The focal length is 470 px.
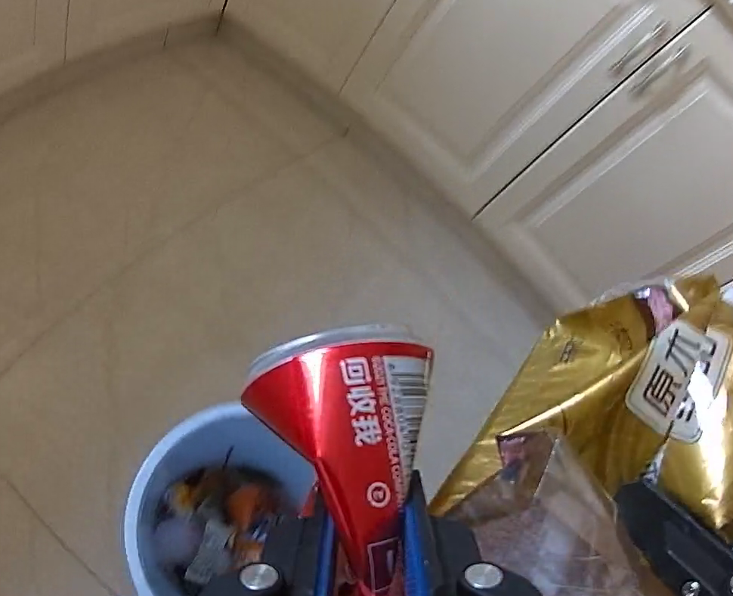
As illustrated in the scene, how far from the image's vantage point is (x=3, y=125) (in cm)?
67.3

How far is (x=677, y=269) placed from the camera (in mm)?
754

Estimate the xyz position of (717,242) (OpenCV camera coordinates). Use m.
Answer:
(0.635, -0.129, 0.672)

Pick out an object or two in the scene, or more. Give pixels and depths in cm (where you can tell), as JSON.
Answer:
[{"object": "grey trash bin", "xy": [159, 470]}, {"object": "gold wrapper", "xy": [650, 394], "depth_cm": 12.1}, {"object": "beige tiled floor", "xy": [23, 318], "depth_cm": 56.4}, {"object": "red can", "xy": [370, 470], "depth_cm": 10.2}]

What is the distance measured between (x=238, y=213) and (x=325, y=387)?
76.8 cm

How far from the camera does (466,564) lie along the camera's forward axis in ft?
0.250

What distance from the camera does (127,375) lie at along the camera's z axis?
1.988ft

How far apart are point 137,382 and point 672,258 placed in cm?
94.5

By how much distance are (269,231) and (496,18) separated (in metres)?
0.570

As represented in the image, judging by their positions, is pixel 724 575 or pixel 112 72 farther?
pixel 112 72

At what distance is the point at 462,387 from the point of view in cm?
86.8

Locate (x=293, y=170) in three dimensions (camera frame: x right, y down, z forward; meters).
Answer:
(-0.148, -0.265, 0.929)

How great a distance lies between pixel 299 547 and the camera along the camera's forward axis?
85 mm

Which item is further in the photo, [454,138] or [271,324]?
[454,138]

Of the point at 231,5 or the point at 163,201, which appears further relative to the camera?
the point at 231,5

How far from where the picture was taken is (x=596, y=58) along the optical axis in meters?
0.642

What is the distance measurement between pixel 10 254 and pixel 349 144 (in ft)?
2.444

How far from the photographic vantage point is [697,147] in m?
0.614
